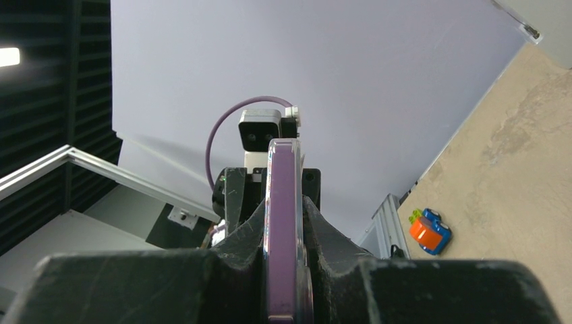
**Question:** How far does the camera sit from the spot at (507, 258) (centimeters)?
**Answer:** 40.1 cm

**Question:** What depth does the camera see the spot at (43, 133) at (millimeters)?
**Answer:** 2345 mm

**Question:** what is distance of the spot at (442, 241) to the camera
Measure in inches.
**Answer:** 20.5 in

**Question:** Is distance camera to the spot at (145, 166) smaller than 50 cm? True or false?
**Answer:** False

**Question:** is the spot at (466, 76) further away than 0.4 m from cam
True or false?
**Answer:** True

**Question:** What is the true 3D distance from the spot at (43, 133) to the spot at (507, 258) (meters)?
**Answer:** 3.044 m

